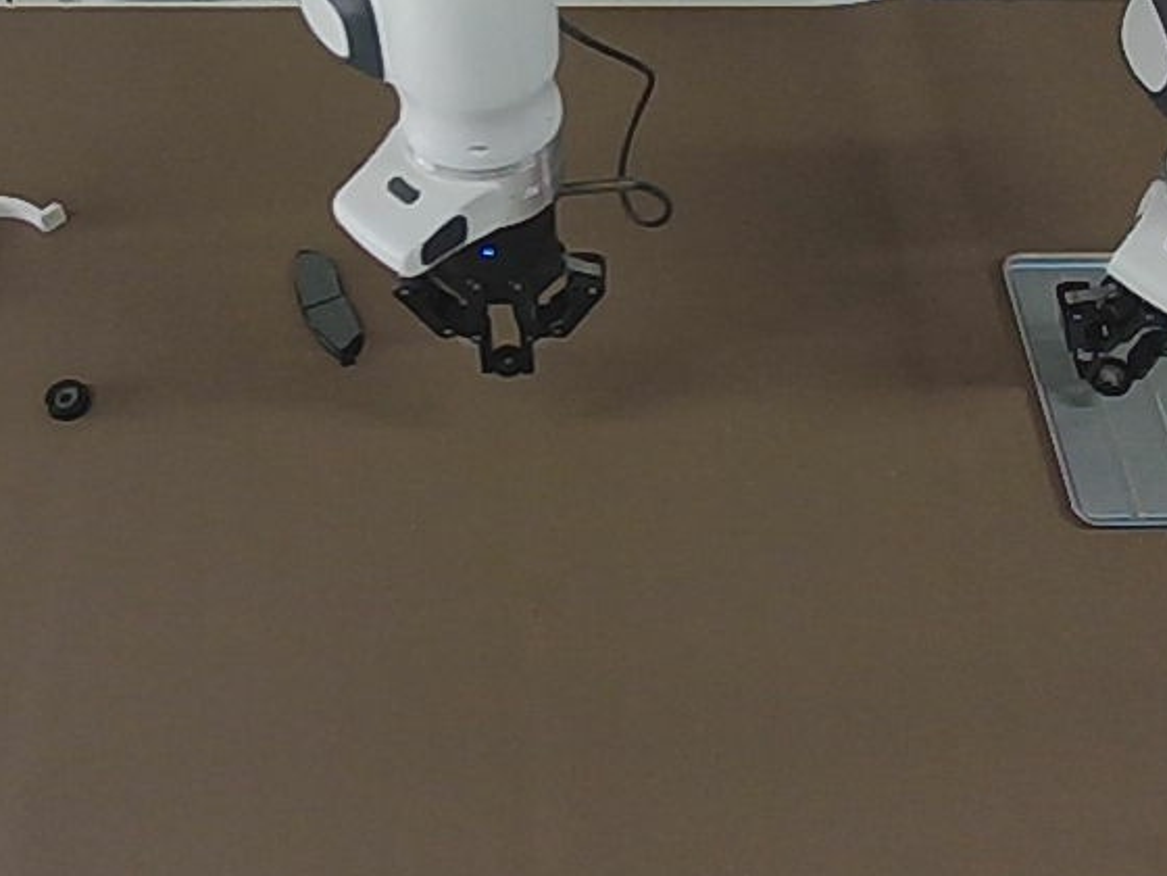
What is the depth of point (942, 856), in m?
0.802
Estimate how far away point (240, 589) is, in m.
0.896
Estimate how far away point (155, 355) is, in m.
1.005
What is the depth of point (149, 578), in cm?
89.7
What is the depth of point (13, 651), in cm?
86.7
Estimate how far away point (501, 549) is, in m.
0.915
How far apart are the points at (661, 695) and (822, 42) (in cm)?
64.6
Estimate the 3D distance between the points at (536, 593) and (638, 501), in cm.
10.3
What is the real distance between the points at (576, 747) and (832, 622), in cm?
19.9
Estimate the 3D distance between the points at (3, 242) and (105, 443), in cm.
21.8
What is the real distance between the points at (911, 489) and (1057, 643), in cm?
14.1
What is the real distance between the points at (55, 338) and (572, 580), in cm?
45.2
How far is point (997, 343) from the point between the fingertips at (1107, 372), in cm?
8.3
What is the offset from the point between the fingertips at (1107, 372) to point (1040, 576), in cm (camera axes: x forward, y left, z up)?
-6.4, 7.7, -13.9
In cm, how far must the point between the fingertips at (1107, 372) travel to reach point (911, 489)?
18.0
